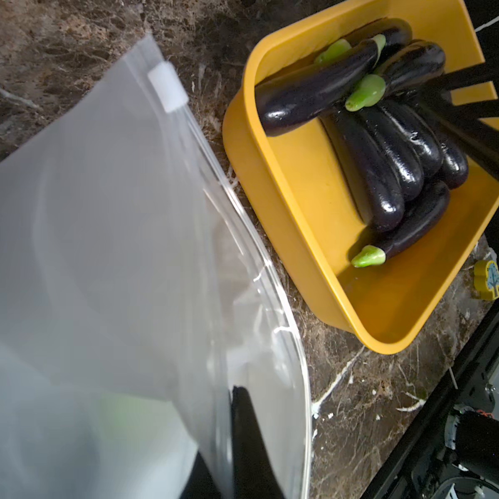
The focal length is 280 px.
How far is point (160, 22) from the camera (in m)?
0.234
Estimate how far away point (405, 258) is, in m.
0.308
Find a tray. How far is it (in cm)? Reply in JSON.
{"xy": [395, 315], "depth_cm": 25.4}
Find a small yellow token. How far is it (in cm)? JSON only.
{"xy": [487, 281], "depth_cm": 41.5}
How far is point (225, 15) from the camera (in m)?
0.264
